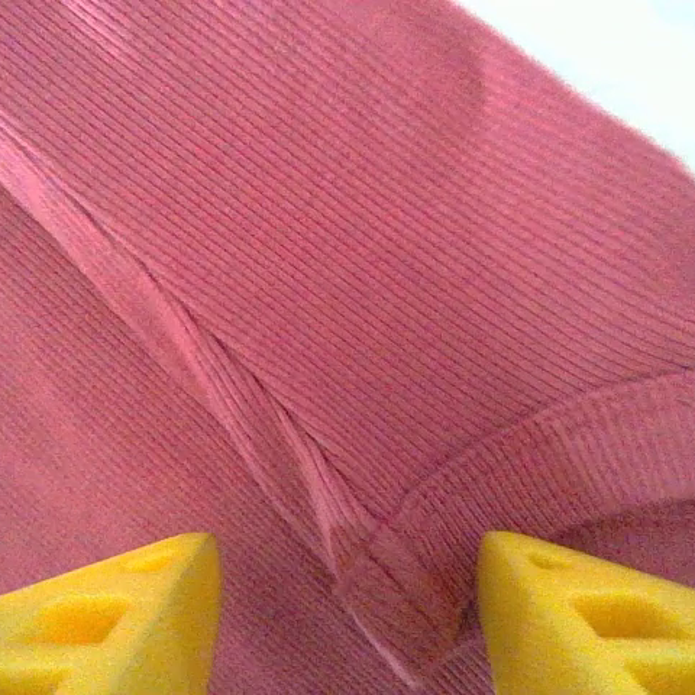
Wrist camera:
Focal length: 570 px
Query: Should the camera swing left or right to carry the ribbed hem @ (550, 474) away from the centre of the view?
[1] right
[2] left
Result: 2
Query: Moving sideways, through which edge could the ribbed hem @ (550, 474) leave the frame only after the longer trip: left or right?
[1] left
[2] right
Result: 1
